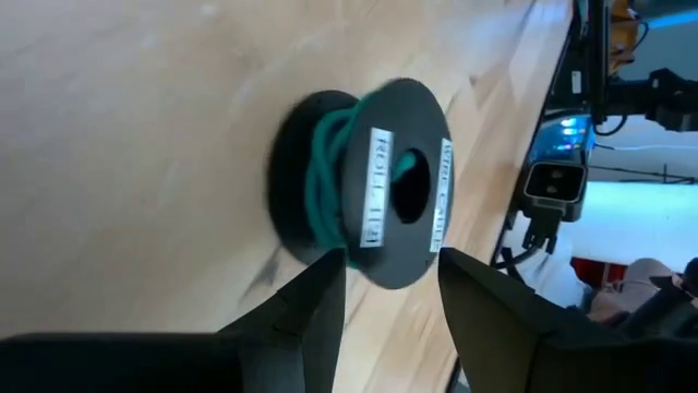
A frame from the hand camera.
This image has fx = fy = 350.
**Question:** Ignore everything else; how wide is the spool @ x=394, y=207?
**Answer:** ~5 cm

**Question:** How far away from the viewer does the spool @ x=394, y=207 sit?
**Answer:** ~11 cm

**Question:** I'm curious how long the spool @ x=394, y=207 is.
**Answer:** ~7 cm

